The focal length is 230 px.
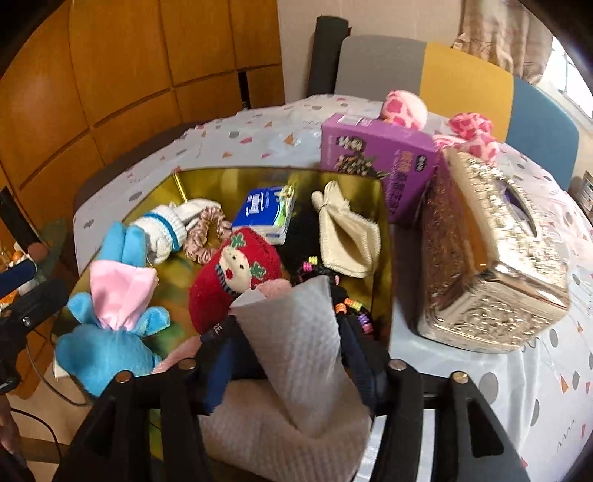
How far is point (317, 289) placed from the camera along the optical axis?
0.319 feet

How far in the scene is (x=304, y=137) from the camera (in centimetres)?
40.7

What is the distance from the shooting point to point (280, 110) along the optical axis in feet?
1.946

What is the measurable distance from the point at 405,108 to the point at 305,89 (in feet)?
4.096

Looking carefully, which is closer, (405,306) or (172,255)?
(405,306)

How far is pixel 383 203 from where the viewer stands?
189 mm

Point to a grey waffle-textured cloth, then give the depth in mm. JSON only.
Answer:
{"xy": [297, 333], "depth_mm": 90}

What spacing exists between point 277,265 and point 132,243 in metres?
0.131

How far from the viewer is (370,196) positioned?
0.229 m

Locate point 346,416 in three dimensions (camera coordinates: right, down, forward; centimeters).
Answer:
(2.0, 5.7, 6.6)

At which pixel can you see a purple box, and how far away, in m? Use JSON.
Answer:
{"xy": [374, 155], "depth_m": 0.198}

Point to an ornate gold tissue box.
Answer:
(493,252)

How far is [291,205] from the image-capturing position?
0.788ft

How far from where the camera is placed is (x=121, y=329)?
0.130 meters

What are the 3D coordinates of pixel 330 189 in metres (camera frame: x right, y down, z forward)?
(0.040, -0.071, 0.224)

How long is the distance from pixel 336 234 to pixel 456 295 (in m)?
0.111

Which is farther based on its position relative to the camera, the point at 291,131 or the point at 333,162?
the point at 291,131

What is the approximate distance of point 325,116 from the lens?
0.494 metres

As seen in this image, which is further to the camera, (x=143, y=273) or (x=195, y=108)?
(x=195, y=108)

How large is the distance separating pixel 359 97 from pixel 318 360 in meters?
1.028
